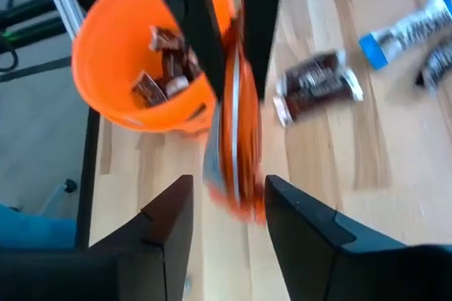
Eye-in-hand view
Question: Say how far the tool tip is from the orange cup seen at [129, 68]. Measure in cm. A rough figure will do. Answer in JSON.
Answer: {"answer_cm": 23}

